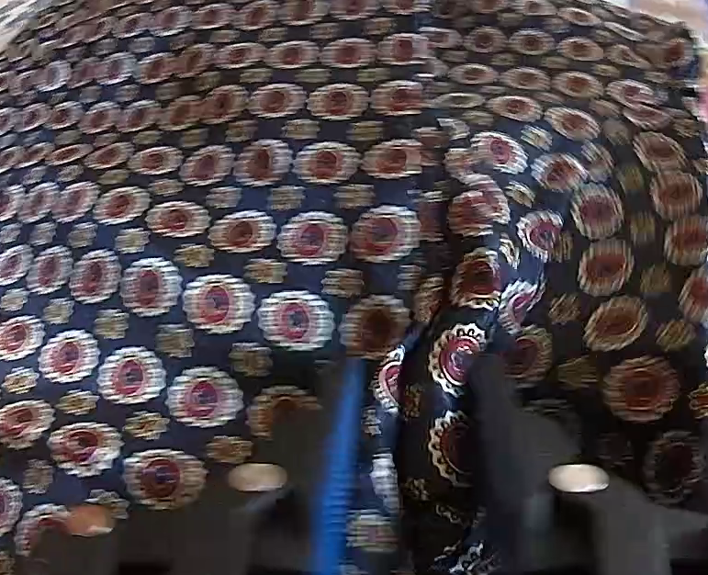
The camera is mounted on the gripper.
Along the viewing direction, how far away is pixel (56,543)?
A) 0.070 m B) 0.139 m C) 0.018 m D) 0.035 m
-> A)
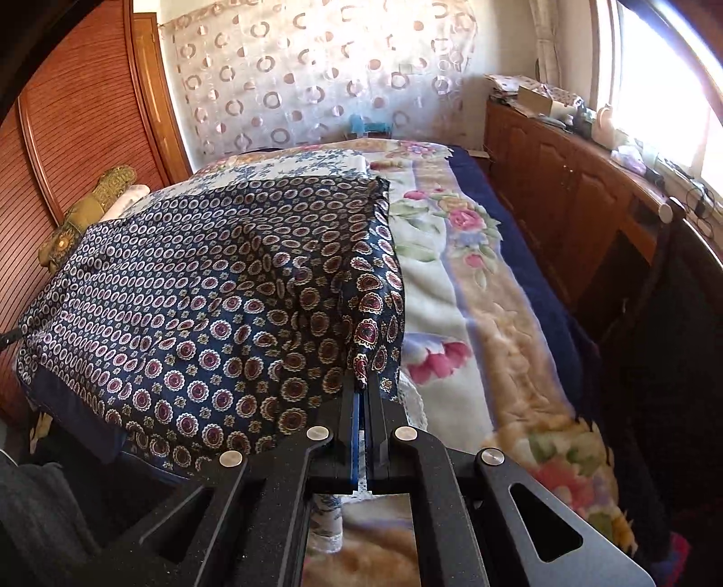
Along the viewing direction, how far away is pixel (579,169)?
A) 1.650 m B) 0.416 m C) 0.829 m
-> C)
